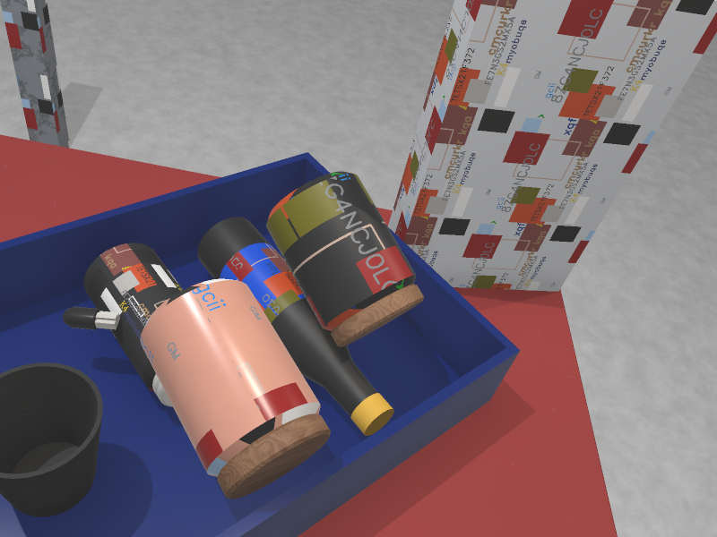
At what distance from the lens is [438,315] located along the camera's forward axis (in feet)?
1.85

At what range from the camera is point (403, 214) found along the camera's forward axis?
0.60m

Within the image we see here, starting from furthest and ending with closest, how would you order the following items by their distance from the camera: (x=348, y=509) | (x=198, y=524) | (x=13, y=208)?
(x=13, y=208) > (x=348, y=509) > (x=198, y=524)

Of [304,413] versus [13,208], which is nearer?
[304,413]

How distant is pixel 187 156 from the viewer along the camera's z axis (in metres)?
2.06

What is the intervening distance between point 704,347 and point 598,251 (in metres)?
0.44

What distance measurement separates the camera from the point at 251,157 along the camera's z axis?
2.12 metres

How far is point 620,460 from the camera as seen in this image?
1.54m

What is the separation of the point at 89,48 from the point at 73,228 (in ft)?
7.31

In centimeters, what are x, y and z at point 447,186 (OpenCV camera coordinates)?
(8.0, -7.3, 55.7)

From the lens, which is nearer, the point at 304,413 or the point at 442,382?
the point at 304,413

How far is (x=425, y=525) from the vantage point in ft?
1.54

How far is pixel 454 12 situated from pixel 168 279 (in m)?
0.31

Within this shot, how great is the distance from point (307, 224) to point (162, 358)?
0.470 ft

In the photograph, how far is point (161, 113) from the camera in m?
2.21

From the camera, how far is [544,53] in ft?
1.55

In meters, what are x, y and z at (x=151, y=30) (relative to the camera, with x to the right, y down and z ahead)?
(-0.870, -0.997, 2.611)
